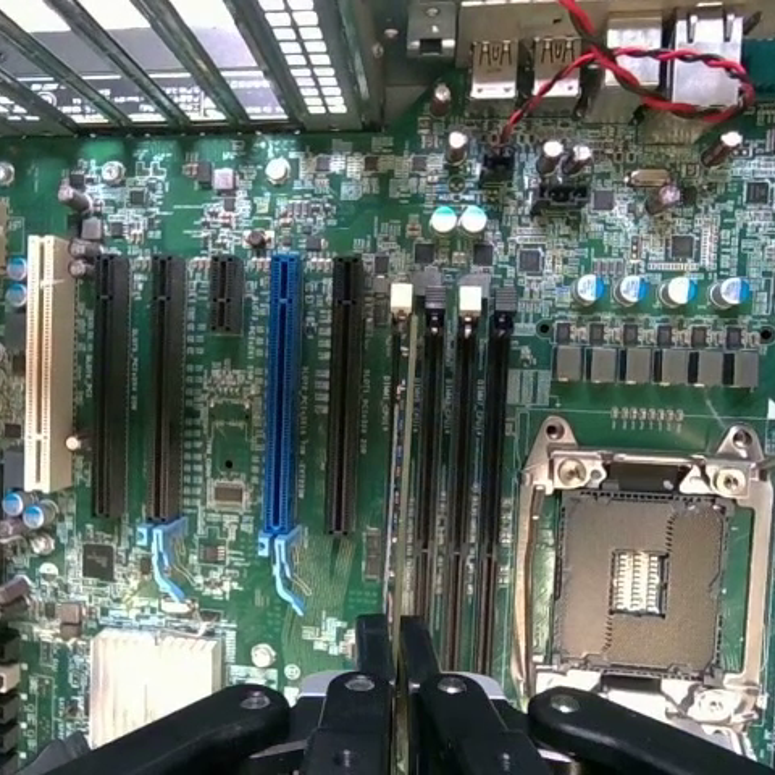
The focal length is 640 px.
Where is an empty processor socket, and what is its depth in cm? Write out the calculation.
Pixel: (643, 575)
Opposite edges: (635, 670), (644, 494)
Size in pixels = √((644 - 635)² + (670 - 494)²) = 176 px
Actual size ≈ 5.7 cm
Depth = focal length · actual size / size in pixels = 640 · 5.7 / 176 = 20.7 cm
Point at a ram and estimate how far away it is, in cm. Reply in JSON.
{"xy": [397, 486], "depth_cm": 20.8}
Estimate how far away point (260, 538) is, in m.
0.20
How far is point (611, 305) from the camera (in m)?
0.20
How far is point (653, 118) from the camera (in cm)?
19.0
